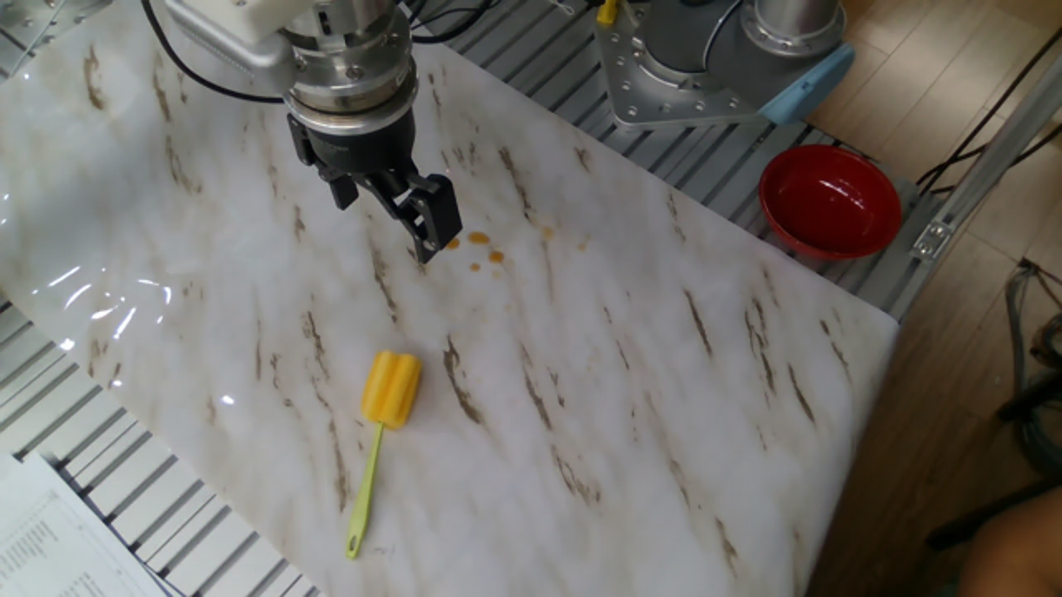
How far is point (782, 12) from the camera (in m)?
0.796
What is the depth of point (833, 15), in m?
0.795
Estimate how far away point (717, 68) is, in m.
0.924
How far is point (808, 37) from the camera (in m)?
0.814
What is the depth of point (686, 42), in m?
0.940
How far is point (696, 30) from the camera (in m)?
0.920
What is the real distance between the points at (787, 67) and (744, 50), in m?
0.055
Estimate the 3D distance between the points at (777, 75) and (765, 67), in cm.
1.6
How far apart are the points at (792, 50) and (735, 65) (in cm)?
8.2
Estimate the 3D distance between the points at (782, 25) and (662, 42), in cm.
19.4
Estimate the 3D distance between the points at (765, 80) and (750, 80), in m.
0.020
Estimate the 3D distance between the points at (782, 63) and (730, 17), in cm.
9.5
